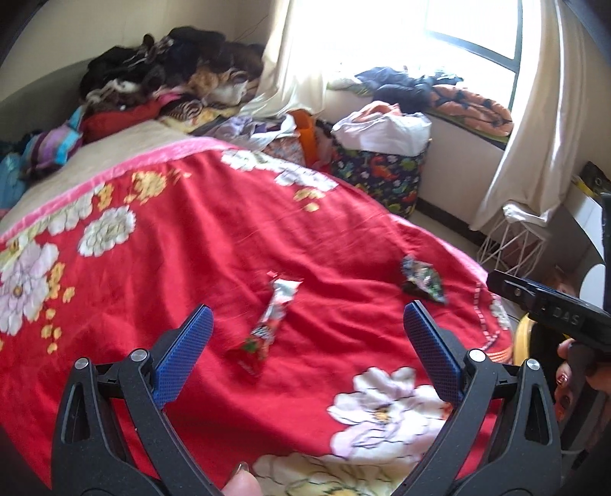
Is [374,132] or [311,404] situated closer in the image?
[311,404]

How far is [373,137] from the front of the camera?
3.141 ft

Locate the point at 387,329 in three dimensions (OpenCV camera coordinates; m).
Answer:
(0.081, 0.085, 0.209)

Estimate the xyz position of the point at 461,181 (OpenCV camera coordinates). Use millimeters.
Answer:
(943, -373, 1159)

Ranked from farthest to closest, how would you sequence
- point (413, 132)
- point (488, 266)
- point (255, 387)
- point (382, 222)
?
point (488, 266) > point (413, 132) > point (382, 222) > point (255, 387)

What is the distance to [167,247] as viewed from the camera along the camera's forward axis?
23.4 cm

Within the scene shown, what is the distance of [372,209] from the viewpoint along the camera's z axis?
340mm

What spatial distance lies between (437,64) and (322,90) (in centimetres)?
85.0

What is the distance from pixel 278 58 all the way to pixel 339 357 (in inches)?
67.24

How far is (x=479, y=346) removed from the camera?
0.197 m

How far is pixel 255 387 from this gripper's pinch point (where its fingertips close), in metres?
0.076

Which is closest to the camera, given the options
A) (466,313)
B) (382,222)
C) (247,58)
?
(466,313)

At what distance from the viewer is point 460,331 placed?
21.5 cm

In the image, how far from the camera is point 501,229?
947 millimetres

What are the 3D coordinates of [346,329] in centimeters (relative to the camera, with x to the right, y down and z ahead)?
(3.8, 8.0, 20.5)

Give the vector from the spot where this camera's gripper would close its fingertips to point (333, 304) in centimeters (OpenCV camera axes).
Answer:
(2.8, 2.6, 9.4)

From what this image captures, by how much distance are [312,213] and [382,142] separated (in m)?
0.831

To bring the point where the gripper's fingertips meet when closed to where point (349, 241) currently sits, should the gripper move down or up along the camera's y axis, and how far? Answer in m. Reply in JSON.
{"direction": "up", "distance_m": 0.037}

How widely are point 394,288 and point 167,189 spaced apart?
1.246 feet

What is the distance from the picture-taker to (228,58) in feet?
3.641

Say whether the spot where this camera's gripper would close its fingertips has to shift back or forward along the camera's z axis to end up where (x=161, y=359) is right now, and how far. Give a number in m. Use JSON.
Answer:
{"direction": "back", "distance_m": 0.065}

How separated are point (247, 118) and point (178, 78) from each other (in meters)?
0.558

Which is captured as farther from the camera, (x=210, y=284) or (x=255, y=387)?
(x=210, y=284)

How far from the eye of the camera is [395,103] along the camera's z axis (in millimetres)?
1122

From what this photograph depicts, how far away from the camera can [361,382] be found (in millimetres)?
165

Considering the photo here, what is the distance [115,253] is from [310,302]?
0.252m

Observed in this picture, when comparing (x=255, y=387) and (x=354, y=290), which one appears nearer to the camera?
(x=255, y=387)
